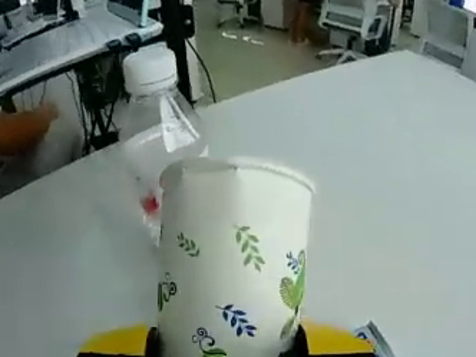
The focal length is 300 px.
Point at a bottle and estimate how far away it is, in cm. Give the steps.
Pixel: (161, 125)
Edge pixels: (124, 153), (200, 129)
Size in the image = √((200 - 124)² + (153 - 129)²) = 80 px
Physical size ≈ 5.2 cm
Distance = focal length × physical size / size in the image = 300 × 5.2 / 80 = 19.5 cm
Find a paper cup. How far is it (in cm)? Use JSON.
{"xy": [234, 243], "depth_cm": 8.7}
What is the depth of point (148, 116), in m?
0.17
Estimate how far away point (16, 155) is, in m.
0.63
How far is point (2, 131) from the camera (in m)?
0.55
